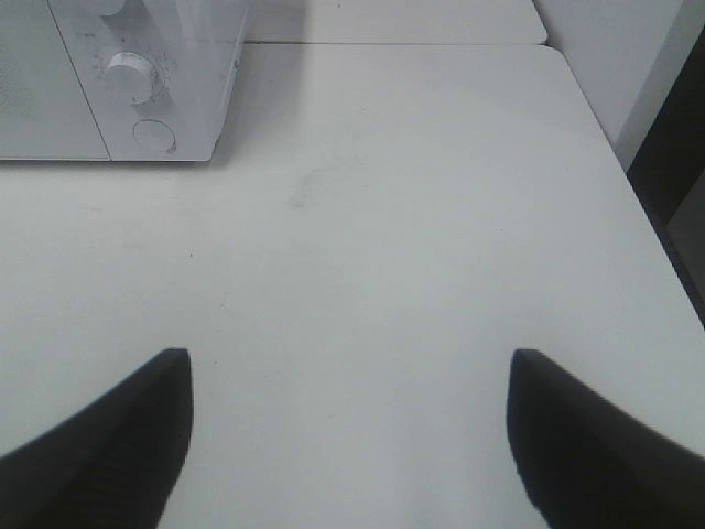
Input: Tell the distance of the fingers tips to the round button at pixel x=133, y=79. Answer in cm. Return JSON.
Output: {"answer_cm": 38.8}
